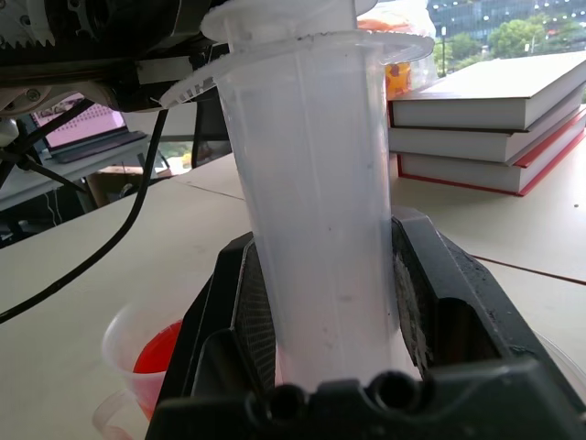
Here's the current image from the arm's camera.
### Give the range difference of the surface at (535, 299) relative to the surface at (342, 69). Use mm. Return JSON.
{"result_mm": 187}

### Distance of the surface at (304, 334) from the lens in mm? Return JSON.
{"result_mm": 87}

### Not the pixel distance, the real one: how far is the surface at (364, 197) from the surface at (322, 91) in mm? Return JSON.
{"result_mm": 23}

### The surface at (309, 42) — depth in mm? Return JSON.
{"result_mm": 64}

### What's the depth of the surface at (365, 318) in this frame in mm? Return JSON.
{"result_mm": 85}

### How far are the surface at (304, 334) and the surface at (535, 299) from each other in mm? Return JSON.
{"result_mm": 242}

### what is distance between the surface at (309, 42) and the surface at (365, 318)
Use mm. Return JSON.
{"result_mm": 61}

